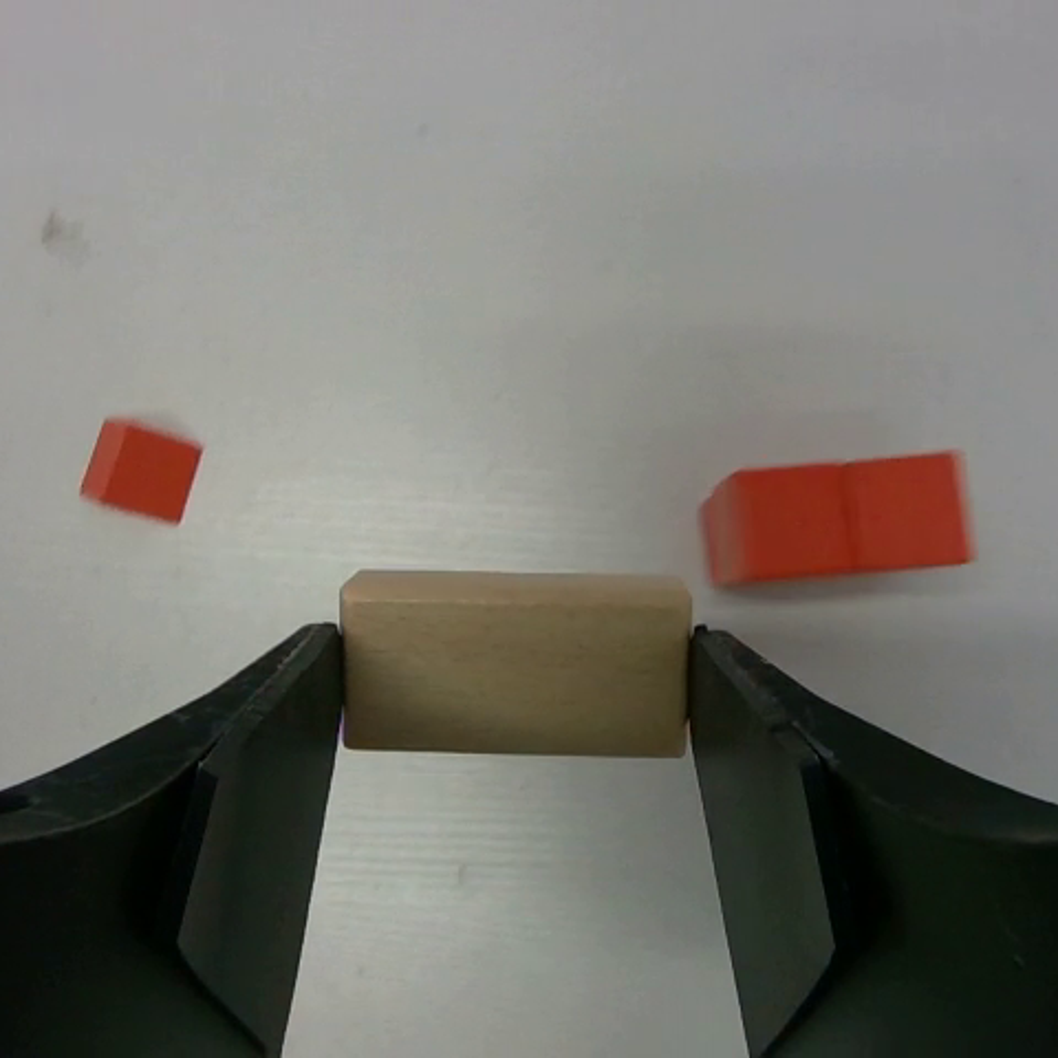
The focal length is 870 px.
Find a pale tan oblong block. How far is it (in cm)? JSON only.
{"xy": [463, 662], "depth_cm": 14.2}
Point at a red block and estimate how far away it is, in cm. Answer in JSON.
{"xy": [139, 472], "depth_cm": 29.6}
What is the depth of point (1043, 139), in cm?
29.9
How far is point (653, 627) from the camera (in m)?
0.142
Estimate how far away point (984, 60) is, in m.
0.303
